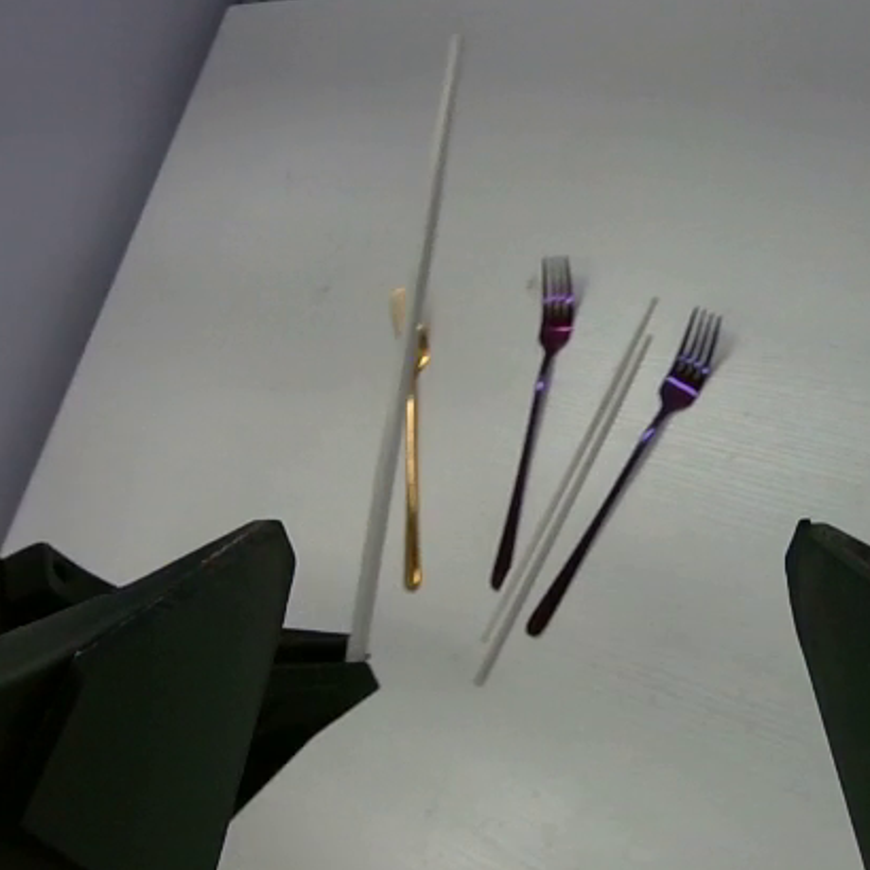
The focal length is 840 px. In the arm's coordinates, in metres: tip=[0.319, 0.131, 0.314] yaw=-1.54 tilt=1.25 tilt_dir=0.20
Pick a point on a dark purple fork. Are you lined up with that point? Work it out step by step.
Dark purple fork: at (694, 361)
Going straight down, the gripper lands at: (832, 657)
Offset right in the image ≈ -0.057 m
Offset up in the image ≈ 0.169 m
Image right, in the arm's axes = (cos(yaw), sin(yaw)) = (cos(-1.54), sin(-1.54)) = (0.031, -1.000)
Image up, in the arm's axes = (-sin(yaw), cos(yaw)) = (1.000, 0.031)
Move = offset right * image right + offset up * image up = -0.057 * (0.031, -1.000) + 0.169 * (1.000, 0.031) = (0.167, 0.062) m
Target = tip + move = (0.319, 0.131) + (0.167, 0.062) = (0.486, 0.193) m
Length of the move = sqrt(0.167^2 + 0.062^2) = 0.178 m
Lined up (within 0.02 m)? 0.178 >= 0.02, so no
